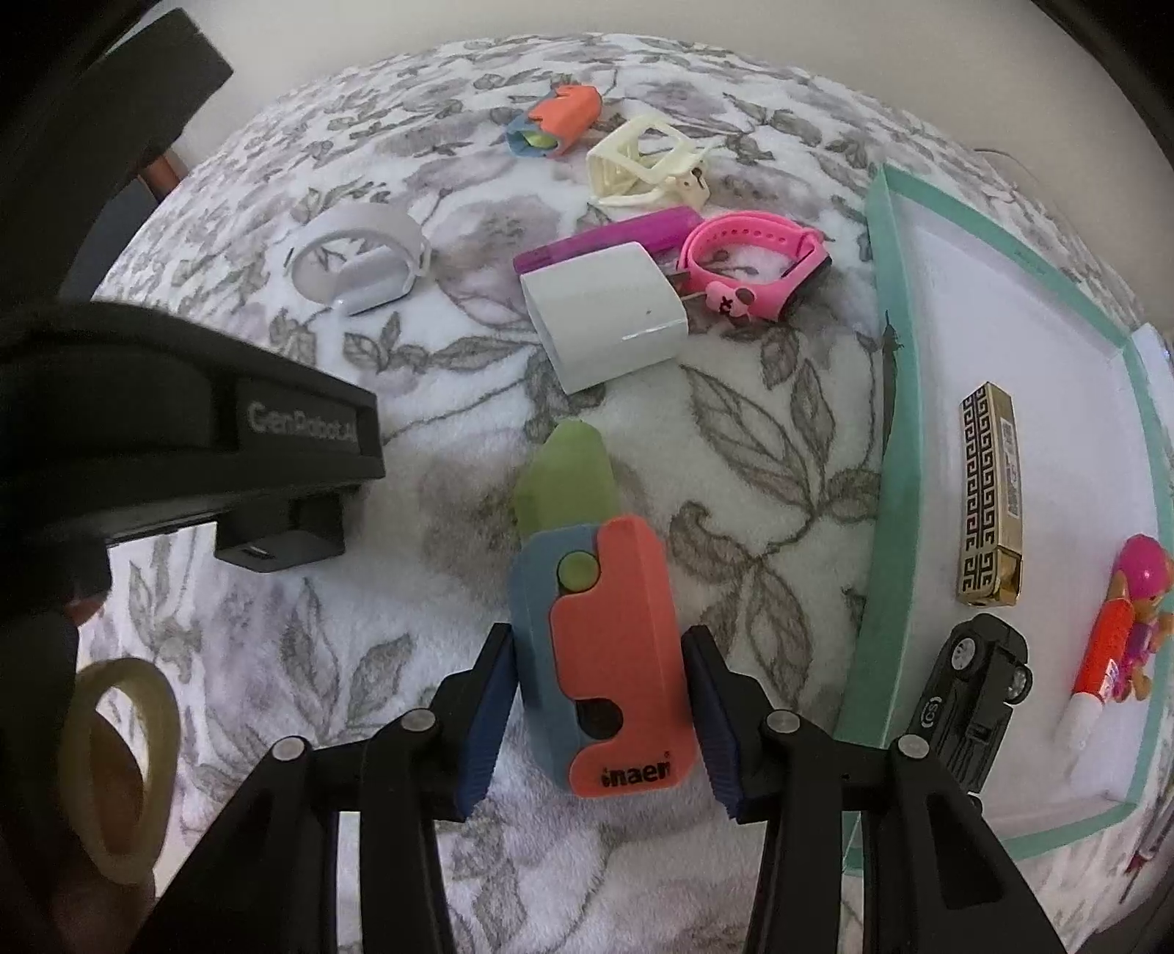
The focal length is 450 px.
<question>Right or left? Which way must the teal-rimmed white tray seen at column 891, row 381 be moved for it to appear horizontally centred in the photo?</question>
<answer>left</answer>
<question>In the camera image, is the white charger seen at column 604, row 326 up or down from the orange-and-blue toy knife seen at column 604, row 662?</question>
<answer>up</answer>
<question>Relative to where the pink watch seen at column 757, row 263 is, is the orange-and-blue toy knife seen at column 604, row 662 closer to the lens or farther from it?</question>
<answer>closer</answer>
<question>Relative to the pink watch seen at column 757, row 263, where is the purple lighter seen at column 610, row 234 along the camera's left/right, up/down and forward/back axes? In millimeters, please. Use signs: + is left and up and forward.</question>
<answer>62, 6, -4</answer>
<question>Toward the orange-and-blue toy knife seen at column 604, row 662: must the teal-rimmed white tray seen at column 891, row 381 shift left or right in the frame?</question>
<answer>left</answer>
<question>To get to the teal-rimmed white tray seen at column 891, row 381 in this view, which way must the white charger seen at column 604, row 326 slide, left or right?</question>
<answer>right</answer>
<question>Is the width of the orange-and-blue toy knife seen at column 604, row 662 shorter than 20 millimetres? True or false?</question>
<answer>False.</answer>
